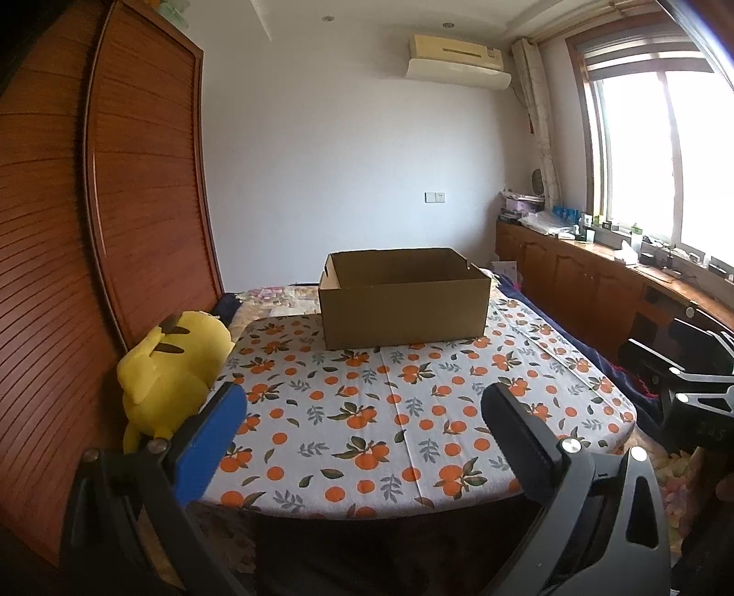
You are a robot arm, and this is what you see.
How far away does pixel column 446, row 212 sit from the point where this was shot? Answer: 2.18 m
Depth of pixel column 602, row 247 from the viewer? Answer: 1.28 m
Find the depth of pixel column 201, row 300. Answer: 1.07 m
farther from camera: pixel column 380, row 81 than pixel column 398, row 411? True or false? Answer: True
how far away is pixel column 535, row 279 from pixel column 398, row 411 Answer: 1.89 m
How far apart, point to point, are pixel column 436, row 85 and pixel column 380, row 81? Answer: 0.46 m
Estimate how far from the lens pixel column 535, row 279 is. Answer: 1.78 m
